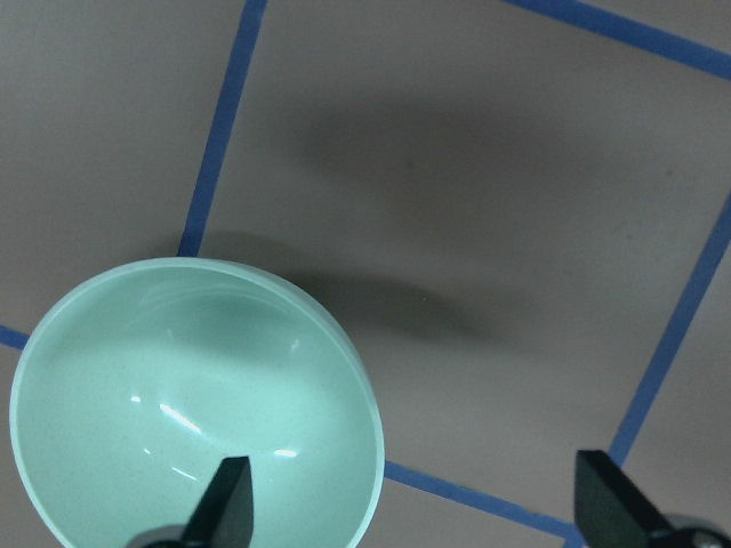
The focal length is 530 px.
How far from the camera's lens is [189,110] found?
24.6cm

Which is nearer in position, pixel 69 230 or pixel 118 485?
pixel 118 485

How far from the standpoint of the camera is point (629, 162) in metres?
0.24

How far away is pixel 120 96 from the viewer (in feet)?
0.81

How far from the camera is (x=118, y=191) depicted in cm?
25.6

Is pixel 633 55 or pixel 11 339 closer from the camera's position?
pixel 633 55

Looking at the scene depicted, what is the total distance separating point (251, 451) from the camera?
10.42 inches

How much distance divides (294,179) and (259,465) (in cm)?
14.2

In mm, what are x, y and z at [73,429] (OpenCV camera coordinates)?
(-126, 66, 227)

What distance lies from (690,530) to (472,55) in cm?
19.6

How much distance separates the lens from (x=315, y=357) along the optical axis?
255 mm

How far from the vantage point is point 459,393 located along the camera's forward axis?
0.865 ft

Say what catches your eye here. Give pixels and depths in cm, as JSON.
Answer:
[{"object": "green bowl", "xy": [195, 400], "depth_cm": 26.2}]

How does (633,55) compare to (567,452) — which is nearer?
(633,55)

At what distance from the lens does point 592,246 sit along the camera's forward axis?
24.5cm

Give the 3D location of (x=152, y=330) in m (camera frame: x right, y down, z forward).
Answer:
(-0.102, 0.026, 0.250)

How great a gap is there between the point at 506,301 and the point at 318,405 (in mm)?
104

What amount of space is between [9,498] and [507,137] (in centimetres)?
32.2
